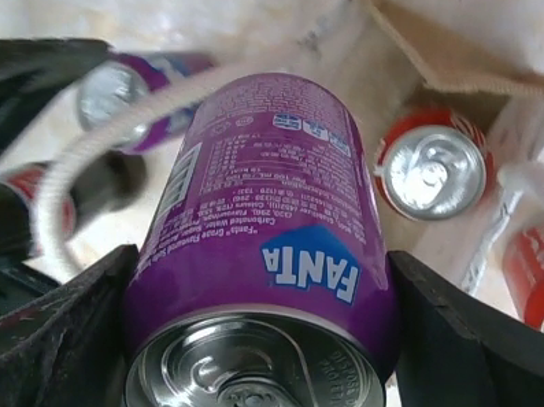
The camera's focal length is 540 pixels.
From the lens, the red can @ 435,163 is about 11.3 in away.
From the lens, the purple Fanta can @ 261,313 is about 3.8 in away.
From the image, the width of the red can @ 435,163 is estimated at 2.4 in.
